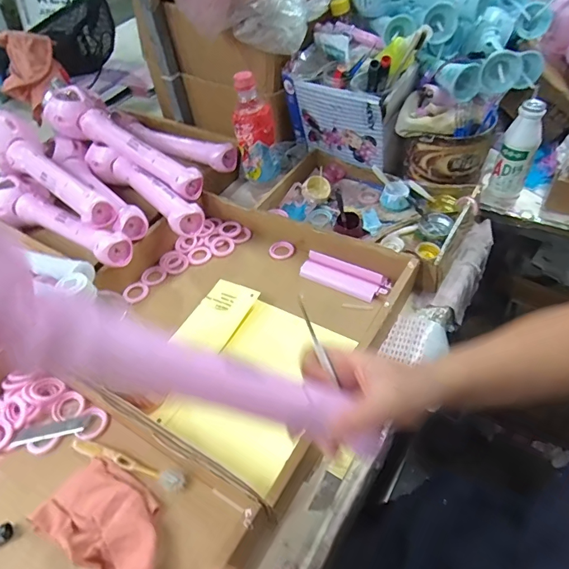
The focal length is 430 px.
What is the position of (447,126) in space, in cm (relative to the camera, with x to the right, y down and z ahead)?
(23.2, -22.5, 61.4)

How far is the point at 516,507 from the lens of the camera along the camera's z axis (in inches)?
18.12

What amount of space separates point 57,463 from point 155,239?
340 mm

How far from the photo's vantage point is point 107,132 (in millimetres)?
728

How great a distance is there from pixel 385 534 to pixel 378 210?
1.478 feet

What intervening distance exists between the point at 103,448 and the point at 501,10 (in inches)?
31.82

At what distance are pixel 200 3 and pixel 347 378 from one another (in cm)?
54.9

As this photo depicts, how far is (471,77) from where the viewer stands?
59.9 cm

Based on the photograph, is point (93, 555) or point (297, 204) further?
point (297, 204)

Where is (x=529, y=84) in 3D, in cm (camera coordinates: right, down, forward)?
(36.1, -29.6, 63.5)

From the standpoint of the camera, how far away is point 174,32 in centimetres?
73.8

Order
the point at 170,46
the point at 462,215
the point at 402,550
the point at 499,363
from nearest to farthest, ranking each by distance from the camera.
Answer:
the point at 499,363, the point at 402,550, the point at 462,215, the point at 170,46

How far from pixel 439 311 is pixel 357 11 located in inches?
20.03

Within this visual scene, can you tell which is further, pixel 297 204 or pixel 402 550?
pixel 297 204

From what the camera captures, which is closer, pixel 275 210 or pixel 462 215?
pixel 462 215

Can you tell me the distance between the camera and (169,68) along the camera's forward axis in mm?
780

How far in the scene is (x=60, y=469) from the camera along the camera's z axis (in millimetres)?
451

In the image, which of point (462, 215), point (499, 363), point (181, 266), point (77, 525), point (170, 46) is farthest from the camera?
point (170, 46)

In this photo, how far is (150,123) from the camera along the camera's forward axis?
0.883 m

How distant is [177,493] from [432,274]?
0.392m

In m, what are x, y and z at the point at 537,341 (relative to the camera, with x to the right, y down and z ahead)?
(0.214, 0.048, 0.364)

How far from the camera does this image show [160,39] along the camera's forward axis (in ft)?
2.417

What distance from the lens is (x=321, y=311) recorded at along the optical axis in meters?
0.565
